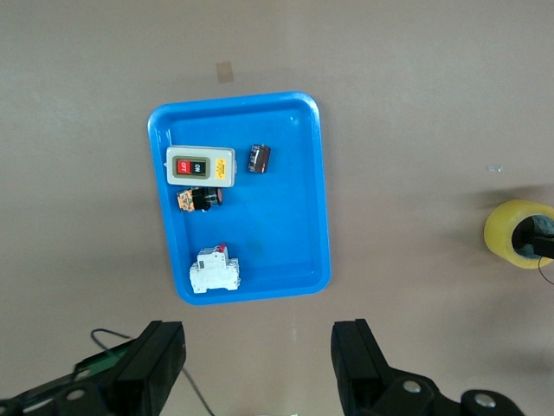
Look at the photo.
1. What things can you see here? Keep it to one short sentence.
I see a tray, a switch box with red and black buttons, a white electrical-looking part, two small dark cylindrical parts, a roll, a cable and black gripper fingers.
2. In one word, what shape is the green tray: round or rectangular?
Rectangular, though the tray is blue, not green.
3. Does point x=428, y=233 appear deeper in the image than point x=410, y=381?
Yes.
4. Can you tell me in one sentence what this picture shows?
A robot gripper's black fingers reach in over a beige surface, where a blue tray holds a few small electrical-looking parts and a yellow roll sits off to the right.
